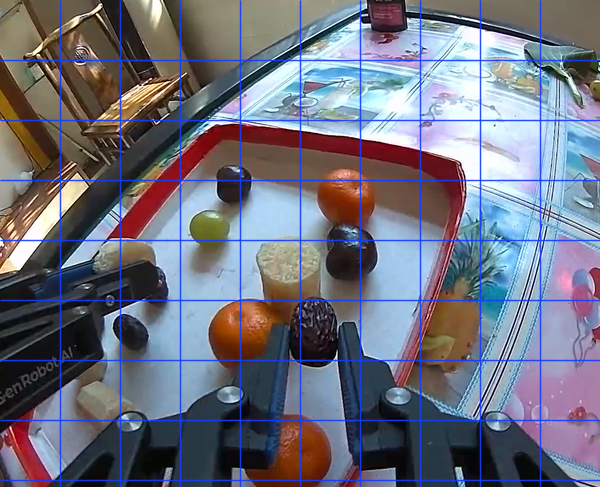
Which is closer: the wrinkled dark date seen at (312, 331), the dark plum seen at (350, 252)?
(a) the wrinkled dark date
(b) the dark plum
a
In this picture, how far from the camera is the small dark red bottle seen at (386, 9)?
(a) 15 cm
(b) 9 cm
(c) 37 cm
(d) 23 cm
c
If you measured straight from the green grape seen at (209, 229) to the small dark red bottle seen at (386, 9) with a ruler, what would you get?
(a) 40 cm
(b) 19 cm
a
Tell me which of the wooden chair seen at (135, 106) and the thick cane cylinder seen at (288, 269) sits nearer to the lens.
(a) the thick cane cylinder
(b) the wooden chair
a
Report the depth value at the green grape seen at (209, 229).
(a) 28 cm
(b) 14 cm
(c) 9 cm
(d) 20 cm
d
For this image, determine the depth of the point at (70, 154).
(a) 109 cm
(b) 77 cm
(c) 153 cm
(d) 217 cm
c
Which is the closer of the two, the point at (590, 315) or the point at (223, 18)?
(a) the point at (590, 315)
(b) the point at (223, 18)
a
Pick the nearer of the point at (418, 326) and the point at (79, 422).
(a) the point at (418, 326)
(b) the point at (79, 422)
a
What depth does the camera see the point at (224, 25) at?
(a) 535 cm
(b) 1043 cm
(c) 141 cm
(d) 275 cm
c
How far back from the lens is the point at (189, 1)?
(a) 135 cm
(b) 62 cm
a
